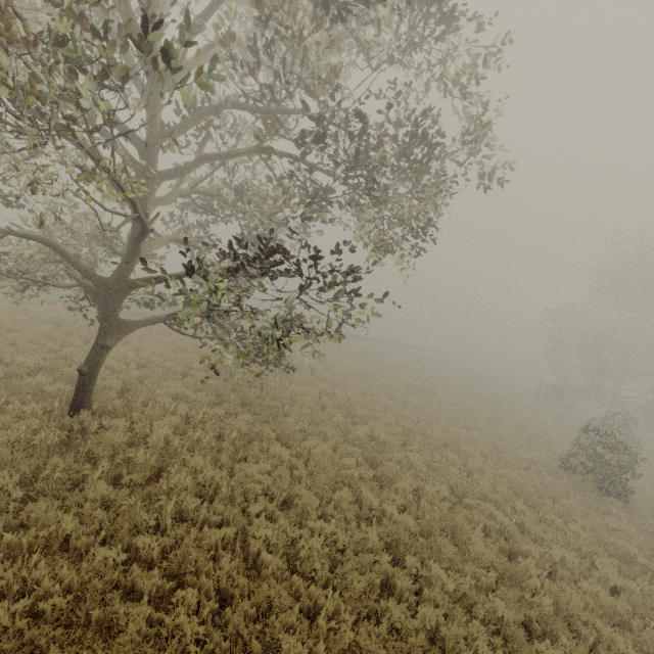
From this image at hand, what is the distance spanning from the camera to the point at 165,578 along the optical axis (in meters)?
4.91

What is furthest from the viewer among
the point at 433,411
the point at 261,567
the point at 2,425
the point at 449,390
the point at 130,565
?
the point at 449,390

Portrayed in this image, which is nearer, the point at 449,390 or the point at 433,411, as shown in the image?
the point at 433,411

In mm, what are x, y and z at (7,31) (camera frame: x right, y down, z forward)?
(-3098, -2870, 3172)

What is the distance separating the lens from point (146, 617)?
4.43 m

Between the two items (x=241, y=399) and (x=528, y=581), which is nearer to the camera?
(x=528, y=581)

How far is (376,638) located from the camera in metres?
4.73

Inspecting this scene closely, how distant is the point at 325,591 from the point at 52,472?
17.5 ft

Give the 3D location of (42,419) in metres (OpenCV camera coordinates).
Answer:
(-6.81, 2.21, 7.82)

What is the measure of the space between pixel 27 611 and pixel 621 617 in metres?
11.3

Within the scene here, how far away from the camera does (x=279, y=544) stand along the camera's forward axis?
6.18 metres

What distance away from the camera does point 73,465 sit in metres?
6.33

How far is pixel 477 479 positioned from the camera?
12.0m

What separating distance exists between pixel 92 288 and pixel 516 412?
2882 cm

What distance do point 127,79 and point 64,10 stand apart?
1.21 meters

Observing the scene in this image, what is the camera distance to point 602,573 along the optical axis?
817 cm

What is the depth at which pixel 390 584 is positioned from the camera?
6.52 meters

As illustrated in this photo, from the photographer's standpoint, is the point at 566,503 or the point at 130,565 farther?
the point at 566,503

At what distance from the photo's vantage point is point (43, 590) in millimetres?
4297

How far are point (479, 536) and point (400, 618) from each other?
3.91 meters

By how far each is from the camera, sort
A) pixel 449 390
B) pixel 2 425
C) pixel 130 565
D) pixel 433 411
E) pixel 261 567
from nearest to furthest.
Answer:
pixel 130 565 < pixel 261 567 < pixel 2 425 < pixel 433 411 < pixel 449 390

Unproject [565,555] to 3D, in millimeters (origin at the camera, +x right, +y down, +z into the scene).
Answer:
(6134, 5871, 8406)

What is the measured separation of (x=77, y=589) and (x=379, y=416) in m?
12.0
